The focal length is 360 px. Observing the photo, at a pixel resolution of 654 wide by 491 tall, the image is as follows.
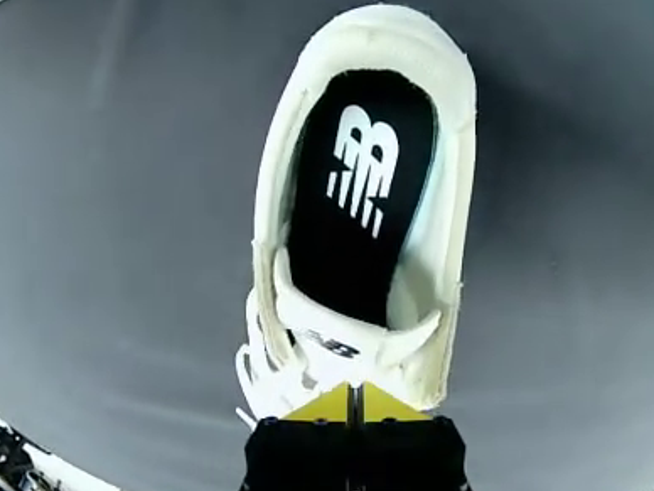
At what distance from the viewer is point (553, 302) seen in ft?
0.717

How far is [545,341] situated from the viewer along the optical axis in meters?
0.232

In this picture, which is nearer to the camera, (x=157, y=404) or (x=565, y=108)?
(x=565, y=108)

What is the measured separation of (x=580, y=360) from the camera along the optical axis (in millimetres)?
238

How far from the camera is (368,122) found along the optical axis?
148 millimetres

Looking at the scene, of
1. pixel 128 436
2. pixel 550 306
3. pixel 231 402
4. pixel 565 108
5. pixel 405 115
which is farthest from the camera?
pixel 128 436

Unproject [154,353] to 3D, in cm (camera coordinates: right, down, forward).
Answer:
(-14.8, 8.9, 26.5)

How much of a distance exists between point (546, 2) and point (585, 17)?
0.099 ft

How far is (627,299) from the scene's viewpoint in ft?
0.697

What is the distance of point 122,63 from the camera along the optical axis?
179 millimetres

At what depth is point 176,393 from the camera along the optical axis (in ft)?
0.925

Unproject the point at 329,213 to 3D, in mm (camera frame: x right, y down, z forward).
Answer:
(1, -15, 166)

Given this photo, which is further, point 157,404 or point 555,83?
point 157,404

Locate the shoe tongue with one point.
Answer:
(336,341)

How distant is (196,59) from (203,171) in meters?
0.068

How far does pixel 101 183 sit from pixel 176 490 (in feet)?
1.352

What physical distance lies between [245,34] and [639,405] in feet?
1.722

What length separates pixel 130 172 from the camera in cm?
20.7
